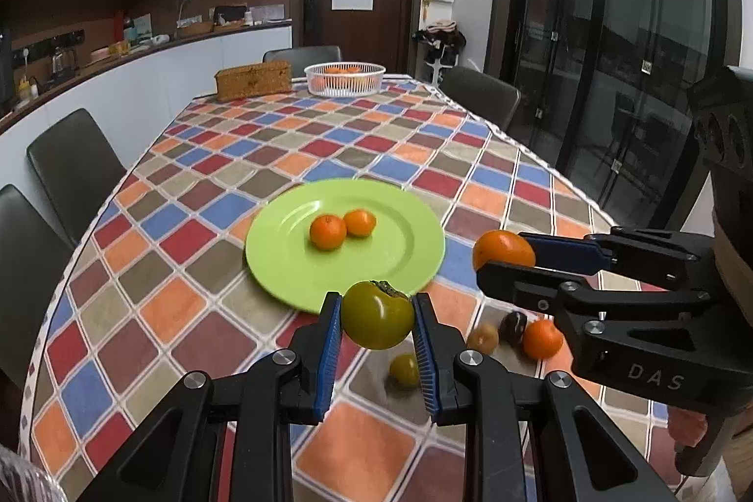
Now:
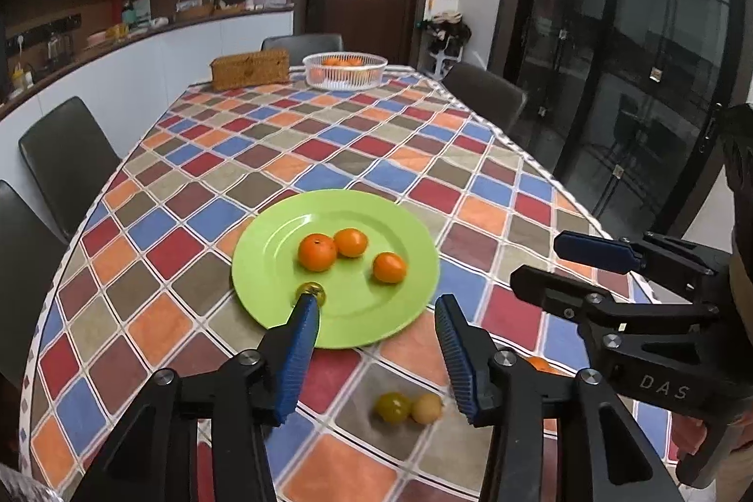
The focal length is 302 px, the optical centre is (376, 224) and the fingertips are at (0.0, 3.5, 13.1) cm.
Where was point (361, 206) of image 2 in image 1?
[368, 193]
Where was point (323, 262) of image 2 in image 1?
[334, 239]
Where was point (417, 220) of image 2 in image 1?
[422, 204]
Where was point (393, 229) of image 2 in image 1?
[400, 211]
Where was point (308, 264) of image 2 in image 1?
[319, 242]
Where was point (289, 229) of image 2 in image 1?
[300, 214]
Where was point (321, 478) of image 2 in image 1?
[336, 448]
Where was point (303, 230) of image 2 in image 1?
[313, 214]
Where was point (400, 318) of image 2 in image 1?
[409, 290]
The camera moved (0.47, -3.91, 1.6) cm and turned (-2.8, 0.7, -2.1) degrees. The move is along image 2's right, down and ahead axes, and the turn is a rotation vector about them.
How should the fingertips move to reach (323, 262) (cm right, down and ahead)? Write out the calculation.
Match in image 1: (334, 239)
Lens distortion: small
Without the rotation = (334, 239) rotated by (2.8, -0.7, 2.1) degrees = (330, 223)
Shift in y = 223 - 262 = -39 px
Pixels from centre = 223 - 224 = -1 px
Depth = (focal length * move down - pixels from centre * move ahead) / shift = (302 * (-3.91) - (-1) * 1.6) / (-39) = (-1180.82 - (-1.6)) / (-39) = -1179.22 / (-39) = 30.2 cm
Right of the camera = (x - centre x) * depth / focal length = (323 - 376) * 30.2 / 302 = -5.3 cm
Down from the camera = (y - centre y) * depth / focal length = (262 - 224) * 30.2 / 302 = 3.8 cm
Offset = (right, down, depth) - fingertips = (-5.3, 3.8, 30.2) - (0.0, 3.5, 13.1) = (-5.3, 0.3, 17.1) cm
Between the fingers? no
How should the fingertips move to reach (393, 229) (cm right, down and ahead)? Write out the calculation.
Match in image 1: (400, 211)
Lens distortion: small
Without the rotation = (400, 211) rotated by (2.8, -0.7, 2.1) degrees = (397, 197)
Shift in y = 197 - 229 = -32 px
Pixels from centre = 197 - 224 = -27 px
Depth = (focal length * move down - pixels from centre * move ahead) / shift = (302 * (-3.91) - (-27) * 1.6) / (-32) = (-1180.82 - (-43.2)) / (-32) = -1137.62 / (-32) = 35.6 cm
Right of the camera = (x - centre x) * depth / focal length = (393 - 376) * 35.6 / 302 = 2.0 cm
Down from the camera = (y - centre y) * depth / focal length = (229 - 224) * 35.6 / 302 = 0.6 cm
Offset = (right, down, depth) - fingertips = (2.0, 0.6, 35.6) - (0.0, 3.5, 13.1) = (2.0, -2.9, 22.5) cm
Between the fingers? no
